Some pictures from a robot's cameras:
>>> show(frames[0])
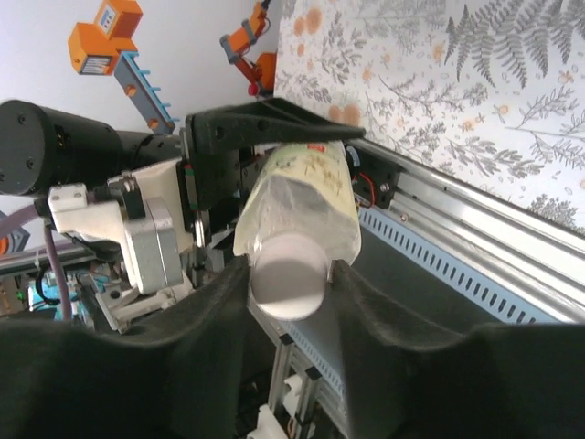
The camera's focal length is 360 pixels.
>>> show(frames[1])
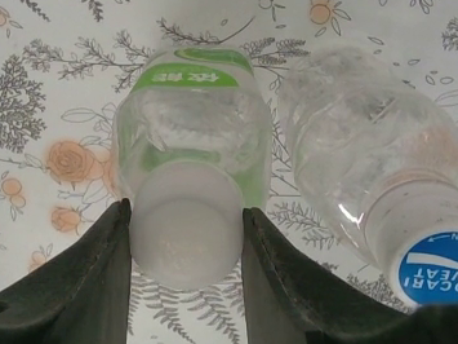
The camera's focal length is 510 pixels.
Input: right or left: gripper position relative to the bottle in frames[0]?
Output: Left.
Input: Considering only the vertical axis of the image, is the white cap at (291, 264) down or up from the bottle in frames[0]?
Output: Down.
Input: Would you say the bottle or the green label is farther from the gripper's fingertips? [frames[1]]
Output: The green label.
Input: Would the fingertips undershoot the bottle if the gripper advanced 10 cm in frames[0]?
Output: Nope.
